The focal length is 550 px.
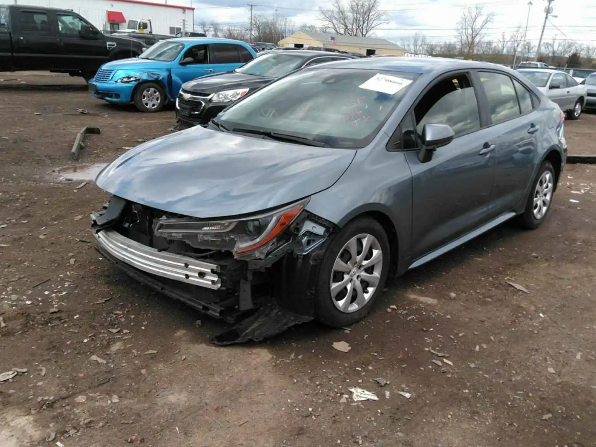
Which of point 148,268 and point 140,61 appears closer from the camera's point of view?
point 148,268

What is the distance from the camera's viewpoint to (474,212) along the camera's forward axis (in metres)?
4.56

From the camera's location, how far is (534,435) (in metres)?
2.73

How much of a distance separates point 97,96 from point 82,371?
1066 cm

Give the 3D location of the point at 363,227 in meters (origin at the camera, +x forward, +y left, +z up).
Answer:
(3.45, -0.41, -0.03)

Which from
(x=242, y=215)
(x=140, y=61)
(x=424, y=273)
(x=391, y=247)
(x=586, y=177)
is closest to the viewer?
(x=242, y=215)

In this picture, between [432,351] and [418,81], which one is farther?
[418,81]

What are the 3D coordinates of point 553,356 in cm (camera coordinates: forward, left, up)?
(343, -158, -83)

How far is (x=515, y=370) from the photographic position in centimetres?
326

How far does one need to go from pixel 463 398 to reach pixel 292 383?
3.03ft

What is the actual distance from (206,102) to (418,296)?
6.24m

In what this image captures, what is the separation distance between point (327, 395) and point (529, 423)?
1.03 meters

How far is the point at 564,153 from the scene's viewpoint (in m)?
5.91

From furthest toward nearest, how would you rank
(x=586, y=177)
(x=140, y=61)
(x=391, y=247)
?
(x=140, y=61) > (x=586, y=177) > (x=391, y=247)

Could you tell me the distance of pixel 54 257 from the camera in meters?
4.43

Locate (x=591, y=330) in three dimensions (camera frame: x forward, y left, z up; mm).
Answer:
(3783, -2011, -729)

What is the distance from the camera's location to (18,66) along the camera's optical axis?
47.1ft

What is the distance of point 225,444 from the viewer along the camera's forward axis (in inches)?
100

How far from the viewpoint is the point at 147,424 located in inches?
104

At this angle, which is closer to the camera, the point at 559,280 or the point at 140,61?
the point at 559,280

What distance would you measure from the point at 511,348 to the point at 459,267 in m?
1.31

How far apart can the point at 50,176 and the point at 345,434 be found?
18.4 ft

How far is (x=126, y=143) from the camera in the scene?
29.6 ft
